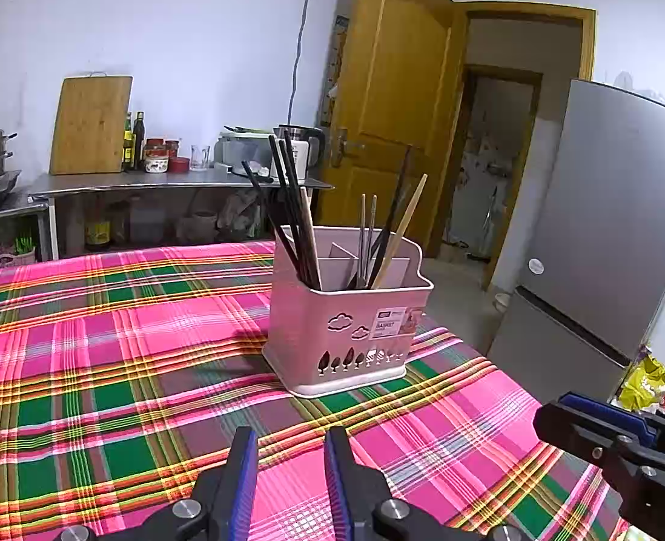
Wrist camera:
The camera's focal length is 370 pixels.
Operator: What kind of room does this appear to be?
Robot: It appears to be a home kitchen or dining area.
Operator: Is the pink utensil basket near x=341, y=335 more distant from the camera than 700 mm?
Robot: no
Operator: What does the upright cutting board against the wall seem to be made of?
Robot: Wood or bamboo
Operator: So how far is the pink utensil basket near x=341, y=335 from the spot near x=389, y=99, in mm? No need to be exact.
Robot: 1669 mm
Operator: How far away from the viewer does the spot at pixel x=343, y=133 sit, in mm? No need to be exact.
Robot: 1629 mm
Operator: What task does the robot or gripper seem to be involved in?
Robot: It seems to be handling or sorting chopsticks in a utensil holder.
